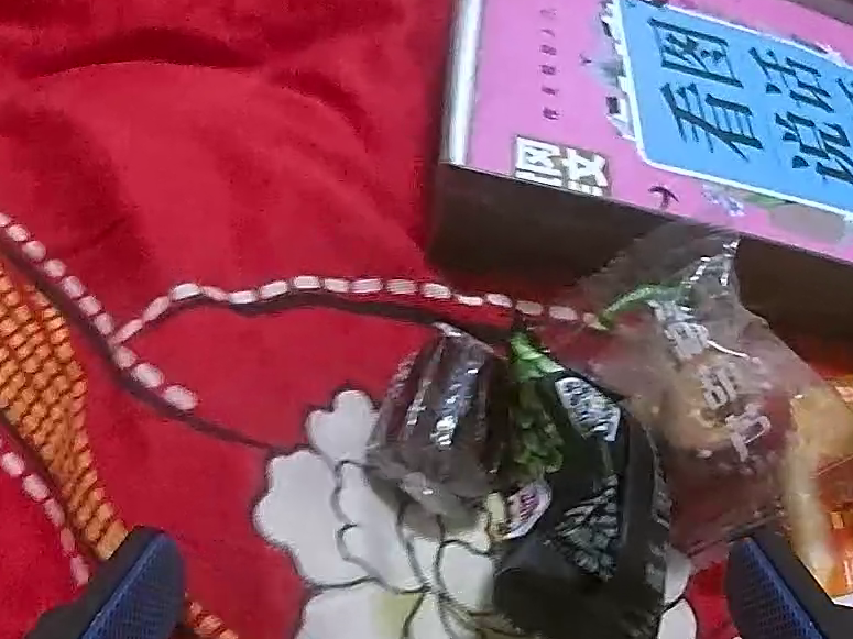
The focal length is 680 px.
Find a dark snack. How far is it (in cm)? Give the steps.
Location: (435, 436)
Opposite edges: (407, 493), (492, 351)
Apparent size = √((492 − 407)² + (493 − 351)²) = 165 px
Real size ≈ 3.5 cm
Distance from the camera = focal length × real size / apparent size = 680 × 3.5 / 165 = 14.4 cm
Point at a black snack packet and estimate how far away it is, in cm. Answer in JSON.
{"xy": [588, 510], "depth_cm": 11.9}
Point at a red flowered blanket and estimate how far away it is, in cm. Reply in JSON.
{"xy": [50, 248], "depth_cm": 15.4}
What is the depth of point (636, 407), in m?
0.146
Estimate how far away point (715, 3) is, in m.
0.285
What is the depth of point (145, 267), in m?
0.151
